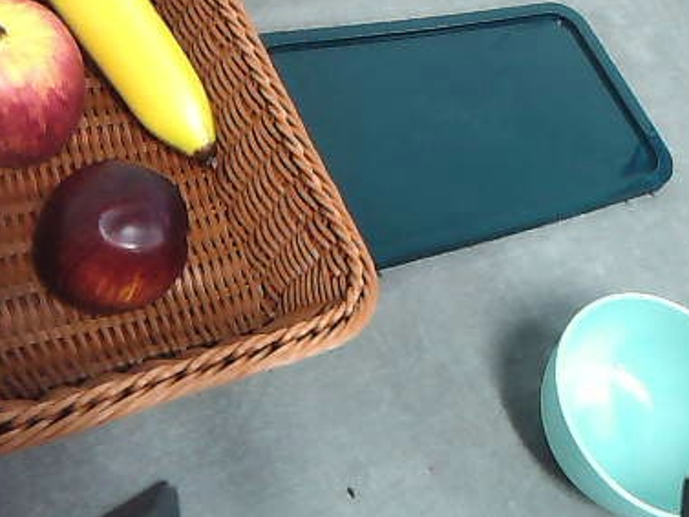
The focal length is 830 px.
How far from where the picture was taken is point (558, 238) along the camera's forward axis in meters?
0.503

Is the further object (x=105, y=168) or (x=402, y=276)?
(x=402, y=276)

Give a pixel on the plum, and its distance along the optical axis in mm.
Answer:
(110, 236), 346 mm

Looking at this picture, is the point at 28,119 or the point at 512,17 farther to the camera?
the point at 512,17

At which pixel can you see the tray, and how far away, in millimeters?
[468,128], 523 millimeters

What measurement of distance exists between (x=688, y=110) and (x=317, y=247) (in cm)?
35.4

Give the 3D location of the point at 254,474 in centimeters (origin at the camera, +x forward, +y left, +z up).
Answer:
(38.0, 4.1, -9.8)

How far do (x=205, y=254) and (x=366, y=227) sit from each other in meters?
0.092

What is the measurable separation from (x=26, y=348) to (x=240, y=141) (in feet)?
0.457

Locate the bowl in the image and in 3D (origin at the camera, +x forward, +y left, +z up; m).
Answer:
[657,404], at (0.448, -0.175, -0.082)

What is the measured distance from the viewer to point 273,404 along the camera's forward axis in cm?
40.0

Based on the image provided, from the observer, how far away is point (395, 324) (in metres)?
0.440

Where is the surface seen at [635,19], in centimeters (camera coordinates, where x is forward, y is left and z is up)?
(63.9, -22.6, 18.7)

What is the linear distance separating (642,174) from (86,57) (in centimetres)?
34.7

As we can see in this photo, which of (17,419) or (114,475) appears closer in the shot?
(17,419)

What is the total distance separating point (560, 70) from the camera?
22.68 inches

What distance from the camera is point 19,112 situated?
0.369 m

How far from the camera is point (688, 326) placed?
42.9cm

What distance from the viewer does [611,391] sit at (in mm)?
457

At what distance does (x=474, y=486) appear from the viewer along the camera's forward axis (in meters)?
0.405

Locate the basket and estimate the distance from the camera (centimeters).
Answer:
[302,302], 39.4 centimeters
